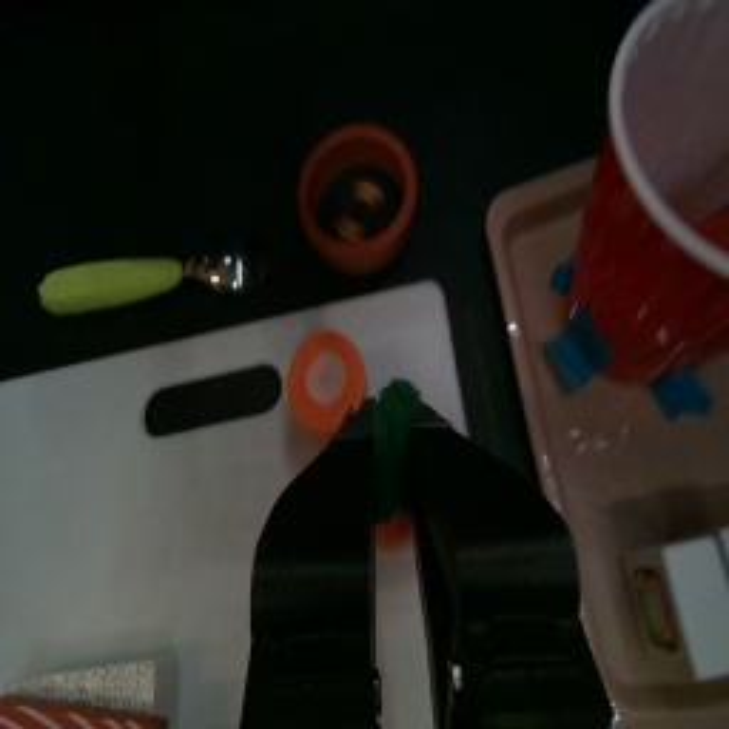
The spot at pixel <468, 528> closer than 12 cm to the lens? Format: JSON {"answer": true}
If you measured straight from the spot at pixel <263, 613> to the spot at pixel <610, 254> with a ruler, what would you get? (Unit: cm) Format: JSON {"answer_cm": 16.8}
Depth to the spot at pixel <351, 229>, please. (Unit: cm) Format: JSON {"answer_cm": 26.4}
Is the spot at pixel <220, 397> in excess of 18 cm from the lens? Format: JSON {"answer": true}
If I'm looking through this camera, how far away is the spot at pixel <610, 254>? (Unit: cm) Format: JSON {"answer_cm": 17.7}
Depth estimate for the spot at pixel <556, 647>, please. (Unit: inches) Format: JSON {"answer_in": 2.7}
